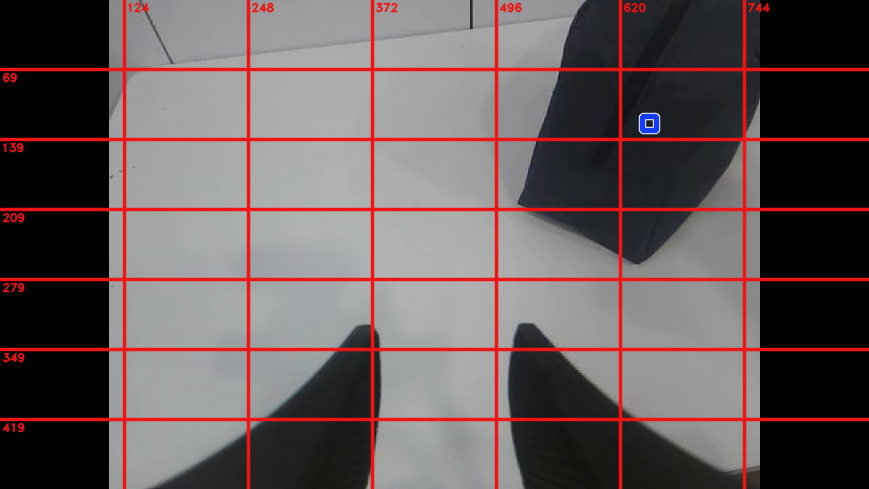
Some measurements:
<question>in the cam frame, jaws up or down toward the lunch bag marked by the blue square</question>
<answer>up</answer>
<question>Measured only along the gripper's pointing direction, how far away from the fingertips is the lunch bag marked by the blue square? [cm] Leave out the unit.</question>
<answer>25.9</answer>
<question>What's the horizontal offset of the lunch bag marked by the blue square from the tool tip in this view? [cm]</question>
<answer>14.8 to the right</answer>
